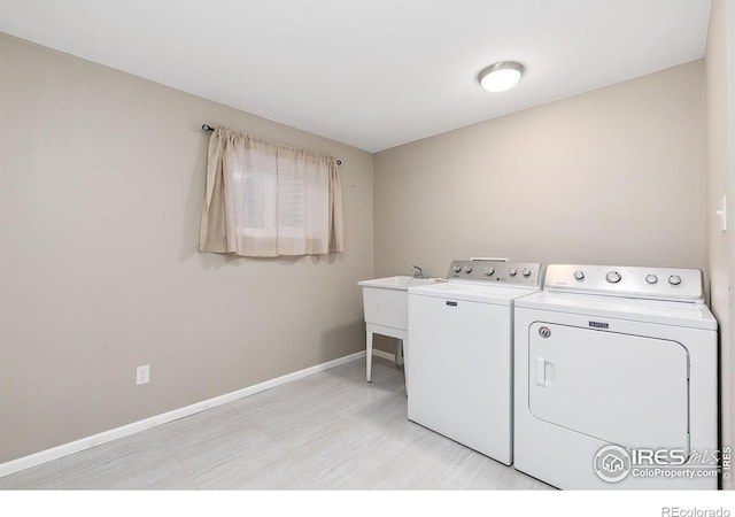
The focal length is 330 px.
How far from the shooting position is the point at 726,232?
1.08 metres

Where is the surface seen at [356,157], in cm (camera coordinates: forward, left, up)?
(352, 12, 108)

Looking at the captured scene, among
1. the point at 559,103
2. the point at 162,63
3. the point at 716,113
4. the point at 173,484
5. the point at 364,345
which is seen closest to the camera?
the point at 716,113

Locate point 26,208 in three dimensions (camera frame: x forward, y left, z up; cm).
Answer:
(175, 182, 27)

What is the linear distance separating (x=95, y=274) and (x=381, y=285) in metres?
1.92

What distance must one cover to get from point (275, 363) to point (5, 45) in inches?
100

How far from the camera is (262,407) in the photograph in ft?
8.01

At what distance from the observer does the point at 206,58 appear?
192cm

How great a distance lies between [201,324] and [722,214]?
2.83 metres

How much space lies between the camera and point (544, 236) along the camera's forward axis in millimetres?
2436

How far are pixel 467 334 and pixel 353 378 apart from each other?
1449mm

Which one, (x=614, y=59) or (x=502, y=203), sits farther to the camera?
(x=502, y=203)

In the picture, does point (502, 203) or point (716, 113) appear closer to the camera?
point (716, 113)

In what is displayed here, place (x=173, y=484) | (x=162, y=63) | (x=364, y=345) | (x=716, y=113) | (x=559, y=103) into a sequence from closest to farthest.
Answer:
1. (x=716, y=113)
2. (x=173, y=484)
3. (x=162, y=63)
4. (x=559, y=103)
5. (x=364, y=345)

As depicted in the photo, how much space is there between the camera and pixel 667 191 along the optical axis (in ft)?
6.44

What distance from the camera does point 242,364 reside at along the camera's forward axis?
2.62 meters

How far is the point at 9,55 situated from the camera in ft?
5.56

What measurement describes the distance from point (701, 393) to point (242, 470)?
6.93 feet

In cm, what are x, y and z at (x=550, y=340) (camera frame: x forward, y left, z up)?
(162, -91, -41)

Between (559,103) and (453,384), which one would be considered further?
(559,103)

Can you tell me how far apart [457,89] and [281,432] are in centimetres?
258

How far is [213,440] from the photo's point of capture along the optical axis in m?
2.02

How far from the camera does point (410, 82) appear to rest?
7.16 feet
